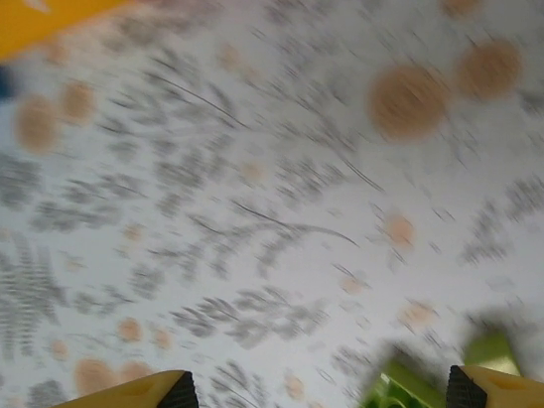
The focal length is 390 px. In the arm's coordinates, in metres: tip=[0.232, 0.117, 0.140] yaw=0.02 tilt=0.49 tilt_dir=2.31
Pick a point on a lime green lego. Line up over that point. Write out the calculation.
Lime green lego: pixel (400, 407)
Going straight down, the gripper lands at: (394, 285)
Error right in the image ≈ 0.005 m
Error up in the image ≈ -0.062 m
Image right, in the arm's axes = (cos(yaw), sin(yaw)) = (cos(0.02), sin(0.02)) = (1.000, 0.020)
Image up, in the arm's axes = (-sin(yaw), cos(yaw)) = (-0.020, 1.000)
Move = error right × image right + error up × image up = 0.005 × (1.000, 0.020) + (-0.062) × (-0.020, 1.000) = (0.006, -0.062) m
New position = tip + move = (0.232, 0.117) + (0.006, -0.062) = (0.238, 0.055) m
Distance to move = √(0.006² + (-0.062)²) = 0.062 m
Lined up to begin with (within 0.02 m)? 0.062 ≥ 0.02, so no
